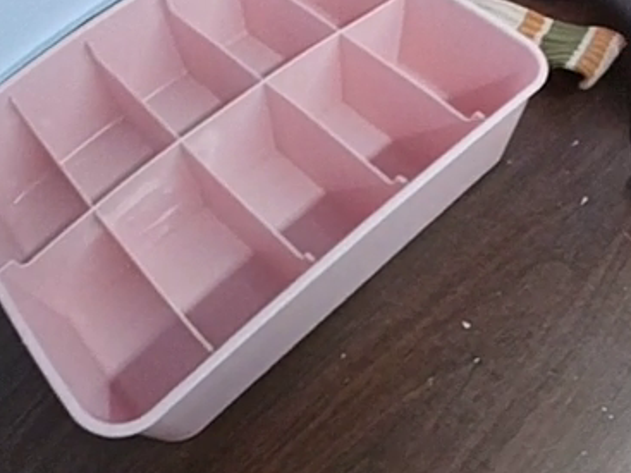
(1) Along the viewing direction, how far away is the surface at (537,308)? Tell me briefly.
Solution: About 31.8 centimetres.
(2) distance the surface at (205,2) and the surface at (413,193)
Tell me briefly.
Solution: Roughly 23.2 centimetres in a straight line.
(3) Distance between the surface at (104,74) and the surface at (327,114) please
Tell me briefly.
Solution: ~15.4 centimetres
